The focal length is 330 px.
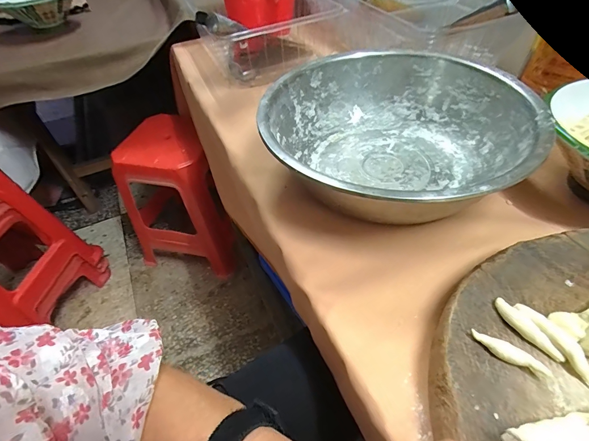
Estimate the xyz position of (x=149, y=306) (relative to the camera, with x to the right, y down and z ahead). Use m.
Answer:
(-0.511, 0.303, 1.151)

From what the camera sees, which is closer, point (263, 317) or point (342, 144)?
point (342, 144)

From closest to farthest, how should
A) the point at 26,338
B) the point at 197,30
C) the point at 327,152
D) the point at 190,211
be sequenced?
the point at 26,338 < the point at 327,152 < the point at 197,30 < the point at 190,211

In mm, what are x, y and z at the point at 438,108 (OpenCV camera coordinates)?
(235, -182, 530)

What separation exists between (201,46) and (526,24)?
713 mm

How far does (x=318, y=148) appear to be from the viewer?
53.1 cm

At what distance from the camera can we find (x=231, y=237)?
1198 millimetres

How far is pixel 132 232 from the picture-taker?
1390 millimetres

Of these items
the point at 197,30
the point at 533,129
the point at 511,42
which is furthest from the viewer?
the point at 197,30

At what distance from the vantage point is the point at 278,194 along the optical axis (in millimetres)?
470

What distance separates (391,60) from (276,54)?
280mm

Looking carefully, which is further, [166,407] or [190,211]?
[190,211]

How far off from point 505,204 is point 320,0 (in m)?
0.63

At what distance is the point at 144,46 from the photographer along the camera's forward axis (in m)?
0.91

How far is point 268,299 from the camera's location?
1.13m

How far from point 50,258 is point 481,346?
1.18 meters

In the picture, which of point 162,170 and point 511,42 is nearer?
point 511,42

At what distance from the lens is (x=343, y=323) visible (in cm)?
33.3

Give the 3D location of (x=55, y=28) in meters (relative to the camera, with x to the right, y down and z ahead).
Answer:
(-0.783, -0.630, 1.072)

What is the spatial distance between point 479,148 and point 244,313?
0.89m

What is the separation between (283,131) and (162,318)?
907 millimetres

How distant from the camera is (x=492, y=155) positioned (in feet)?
1.46

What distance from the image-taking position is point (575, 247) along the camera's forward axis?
1.080ft
